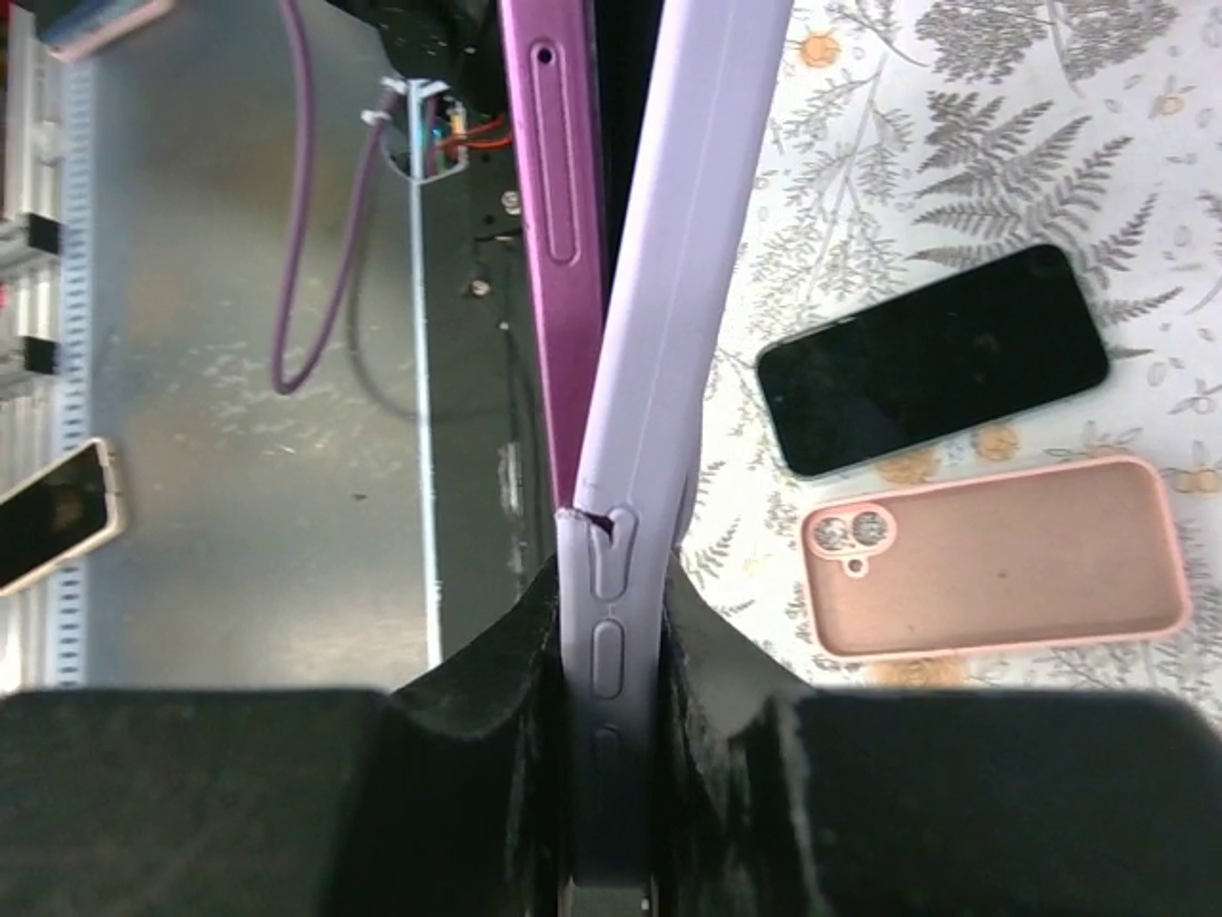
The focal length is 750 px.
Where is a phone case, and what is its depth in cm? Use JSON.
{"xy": [1062, 553], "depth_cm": 31.9}
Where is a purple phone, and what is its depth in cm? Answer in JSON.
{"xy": [545, 33], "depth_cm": 9.2}
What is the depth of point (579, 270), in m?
0.10
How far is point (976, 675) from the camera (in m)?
0.33
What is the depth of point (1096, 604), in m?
0.31
